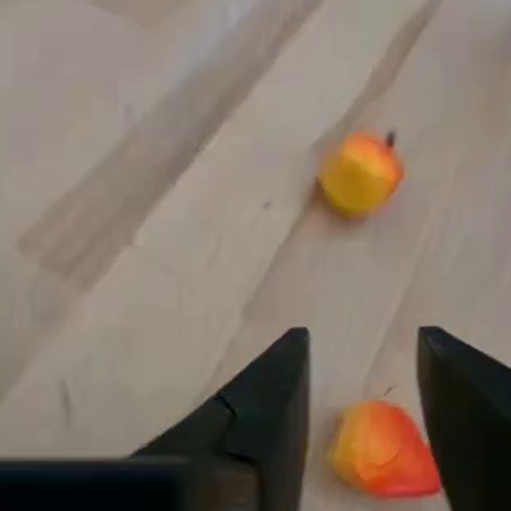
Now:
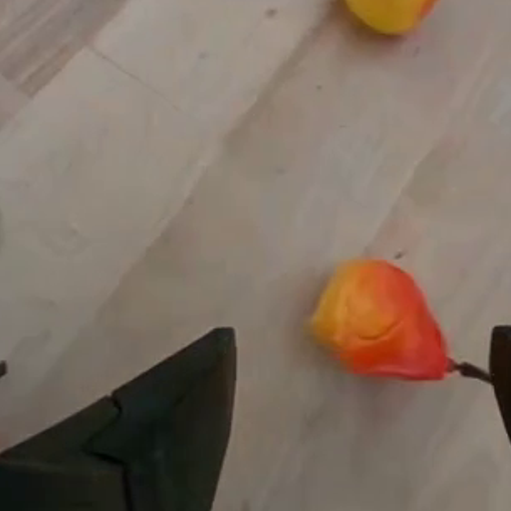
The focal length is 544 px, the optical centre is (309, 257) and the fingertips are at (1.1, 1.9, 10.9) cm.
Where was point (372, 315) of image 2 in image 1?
[380, 448]
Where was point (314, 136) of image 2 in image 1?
[311, 300]
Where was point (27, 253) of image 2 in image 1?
[92, 423]
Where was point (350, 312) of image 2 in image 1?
[364, 447]
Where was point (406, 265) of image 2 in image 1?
[398, 399]
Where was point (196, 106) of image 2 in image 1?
[218, 284]
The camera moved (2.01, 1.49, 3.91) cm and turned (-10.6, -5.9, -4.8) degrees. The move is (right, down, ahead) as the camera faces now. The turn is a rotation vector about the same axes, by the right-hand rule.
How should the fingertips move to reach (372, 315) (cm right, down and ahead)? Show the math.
Same point in image 1: (380, 448)
Lens distortion: small
Without the rotation = (380, 448) rotated by (10.6, 5.9, 4.8) degrees = (422, 350)
Shift in x = 422 - 372 = 50 px
Pixels from centre = 422 - 309 = 113 px
Depth = (focal length * move right - pixels from centre * move ahead) / shift = (544 * 2.01 - 113 * 3.91) / 50 = (1093.44 - 441.83) / 50 = 651.61 / 50 = 13.0 cm
Right of the camera = (x - centre x) * depth / focal length = (372 - 309) * 13.0 / 544 = 1.5 cm
Down from the camera = (y - centre y) * depth / focal length = (315 - 257) * 13.0 / 544 = 1.4 cm
From the fingertips = (right, down, depth) - fingertips = (1.5, 1.4, 13.0) - (1.1, 1.9, 10.9) = (0.4, -0.5, 2.1) cm
Between the fingers? no
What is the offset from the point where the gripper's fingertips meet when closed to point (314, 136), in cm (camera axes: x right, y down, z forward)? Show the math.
Same point in image 1: (311, 300)
Lens distortion: small
Without the rotation = (311, 300) rotated by (10.6, 5.9, 4.8) degrees = (368, 201)
Shift in y = 201 - 136 = 65 px
Pixels from centre = 201 - 257 = -56 px
Depth = (focal length * move down - pixels from centre * move ahead) / shift = (544 * 1.49 - (-56) * 3.91) / 65 = (810.56 - (-218.96)) / 65 = 1029.52 / 65 = 15.8 cm
Right of the camera = (x - centre x) * depth / focal length = (314 - 309) * 15.8 / 544 = 0.1 cm
Down from the camera = (y - centre y) * depth / focal length = (136 - 257) * 15.8 / 544 = -3.5 cm
From the fingertips = (right, down, depth) - fingertips = (0.1, -3.5, 15.8) - (1.1, 1.9, 10.9) = (-1.0, -5.4, 4.9) cm
Between the fingers? no
